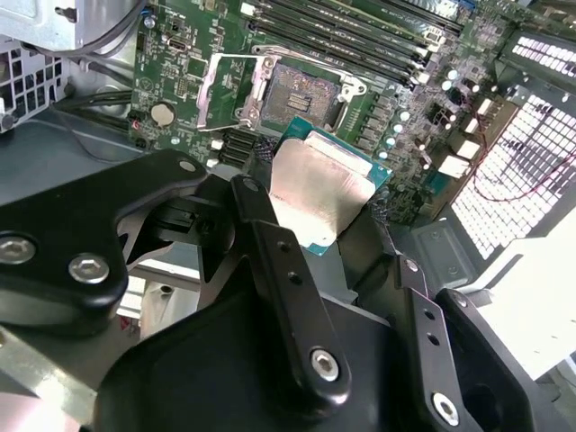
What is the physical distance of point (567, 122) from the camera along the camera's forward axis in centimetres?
23.5

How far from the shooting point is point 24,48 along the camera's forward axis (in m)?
0.253

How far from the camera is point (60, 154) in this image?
29.7 cm

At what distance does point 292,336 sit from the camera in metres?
0.064

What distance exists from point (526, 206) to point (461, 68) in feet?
0.421

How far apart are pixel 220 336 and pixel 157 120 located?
0.298 meters

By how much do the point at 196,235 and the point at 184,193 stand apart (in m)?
0.015

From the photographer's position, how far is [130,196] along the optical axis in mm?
84

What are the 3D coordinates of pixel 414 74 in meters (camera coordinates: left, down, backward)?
(-0.104, -0.114, -0.290)

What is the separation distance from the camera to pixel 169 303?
0.421 m

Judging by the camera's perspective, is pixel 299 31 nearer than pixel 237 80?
Yes

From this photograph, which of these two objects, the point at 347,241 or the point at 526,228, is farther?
the point at 526,228

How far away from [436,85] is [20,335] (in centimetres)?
32.8

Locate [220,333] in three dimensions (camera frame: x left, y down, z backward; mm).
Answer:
(12, 22, -67)

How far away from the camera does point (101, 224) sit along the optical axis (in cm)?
7.3

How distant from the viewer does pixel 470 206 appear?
0.307 m

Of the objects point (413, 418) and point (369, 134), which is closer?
point (413, 418)

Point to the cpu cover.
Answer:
(203, 101)
